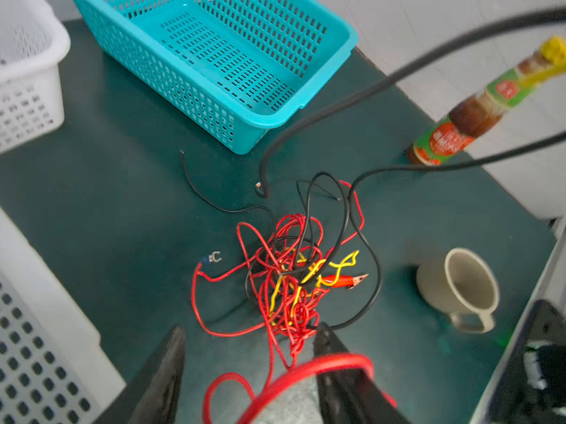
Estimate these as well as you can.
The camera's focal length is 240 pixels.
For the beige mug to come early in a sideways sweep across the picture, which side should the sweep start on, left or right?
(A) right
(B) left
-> (A)
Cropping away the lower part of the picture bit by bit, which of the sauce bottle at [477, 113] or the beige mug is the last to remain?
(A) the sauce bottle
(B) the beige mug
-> (A)
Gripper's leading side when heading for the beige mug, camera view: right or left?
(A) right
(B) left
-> (A)
